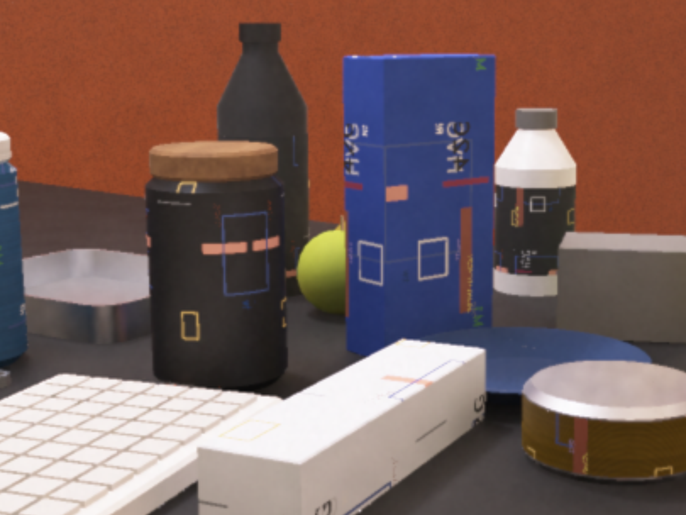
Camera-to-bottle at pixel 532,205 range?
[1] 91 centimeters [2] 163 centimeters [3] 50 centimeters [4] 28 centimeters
[1]
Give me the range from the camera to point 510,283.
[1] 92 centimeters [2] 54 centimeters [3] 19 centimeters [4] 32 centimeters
[1]
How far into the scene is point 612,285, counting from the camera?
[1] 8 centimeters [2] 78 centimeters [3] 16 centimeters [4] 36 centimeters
[2]
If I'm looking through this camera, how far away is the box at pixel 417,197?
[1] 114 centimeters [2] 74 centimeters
[2]
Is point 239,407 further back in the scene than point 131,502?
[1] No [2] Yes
[2]
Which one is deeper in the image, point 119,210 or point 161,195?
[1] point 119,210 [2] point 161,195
[1]
